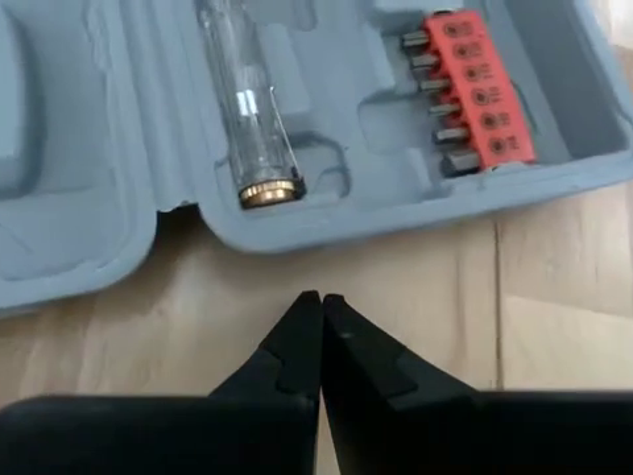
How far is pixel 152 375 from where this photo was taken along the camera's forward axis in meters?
0.10

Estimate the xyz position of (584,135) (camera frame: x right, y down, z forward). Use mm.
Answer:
(80, -31, 133)

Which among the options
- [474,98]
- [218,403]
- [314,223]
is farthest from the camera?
[474,98]

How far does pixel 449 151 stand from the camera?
0.13 meters

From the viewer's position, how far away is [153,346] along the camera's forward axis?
10.2 centimetres

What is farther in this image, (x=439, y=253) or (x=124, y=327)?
(x=439, y=253)

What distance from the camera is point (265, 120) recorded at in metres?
0.11

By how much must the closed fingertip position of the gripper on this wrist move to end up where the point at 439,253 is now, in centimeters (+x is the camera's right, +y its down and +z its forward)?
(3.5, -1.5, 2.2)

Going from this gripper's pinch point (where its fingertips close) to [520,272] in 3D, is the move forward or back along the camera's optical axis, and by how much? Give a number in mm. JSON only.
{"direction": "forward", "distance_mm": 30}

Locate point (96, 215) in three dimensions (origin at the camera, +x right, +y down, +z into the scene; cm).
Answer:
(-5.5, -0.5, 10.3)

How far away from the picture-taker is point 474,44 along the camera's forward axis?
13.1cm

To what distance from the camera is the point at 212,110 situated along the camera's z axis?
9.9 cm

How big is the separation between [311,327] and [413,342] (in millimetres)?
52

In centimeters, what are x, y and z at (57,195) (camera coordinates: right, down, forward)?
(-6.5, -1.0, 10.2)

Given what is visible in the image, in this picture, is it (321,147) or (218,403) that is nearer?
(218,403)

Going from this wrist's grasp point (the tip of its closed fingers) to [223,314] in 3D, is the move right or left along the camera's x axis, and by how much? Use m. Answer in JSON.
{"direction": "left", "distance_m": 0.026}

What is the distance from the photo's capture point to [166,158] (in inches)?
3.71

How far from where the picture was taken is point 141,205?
0.09 meters

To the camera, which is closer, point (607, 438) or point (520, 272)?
point (607, 438)

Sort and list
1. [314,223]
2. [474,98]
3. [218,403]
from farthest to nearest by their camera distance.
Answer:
1. [474,98]
2. [314,223]
3. [218,403]

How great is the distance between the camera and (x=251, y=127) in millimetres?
105

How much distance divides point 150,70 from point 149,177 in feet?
0.09

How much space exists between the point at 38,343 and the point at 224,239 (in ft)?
0.17

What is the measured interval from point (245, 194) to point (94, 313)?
4.7 centimetres

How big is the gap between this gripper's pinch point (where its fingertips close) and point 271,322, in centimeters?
1.4

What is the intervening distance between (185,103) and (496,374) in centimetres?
11.3

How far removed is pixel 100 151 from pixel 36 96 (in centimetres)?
2.1
